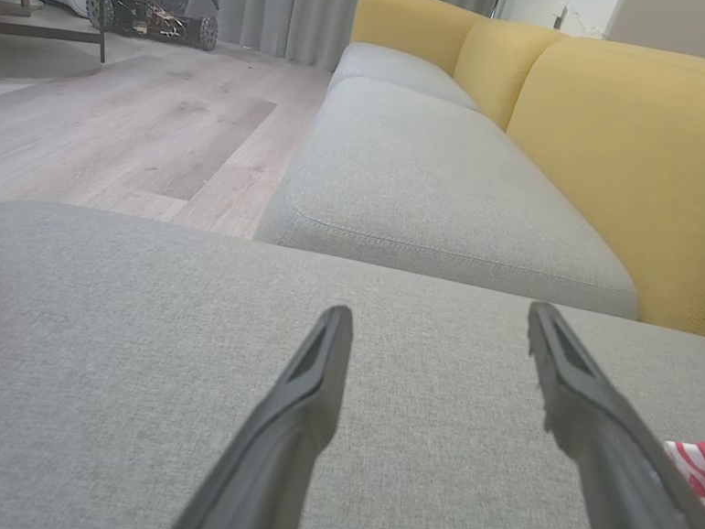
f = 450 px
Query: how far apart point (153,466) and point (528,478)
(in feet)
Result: About 0.6 feet.
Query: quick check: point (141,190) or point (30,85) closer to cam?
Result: Point (141,190).
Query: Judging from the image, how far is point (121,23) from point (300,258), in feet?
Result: About 9.8 feet.
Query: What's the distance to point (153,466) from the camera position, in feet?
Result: About 0.7 feet.
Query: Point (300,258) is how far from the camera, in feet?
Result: About 1.4 feet.
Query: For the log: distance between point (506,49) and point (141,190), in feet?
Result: About 4.4 feet.
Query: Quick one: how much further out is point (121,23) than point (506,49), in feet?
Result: About 3.7 feet.
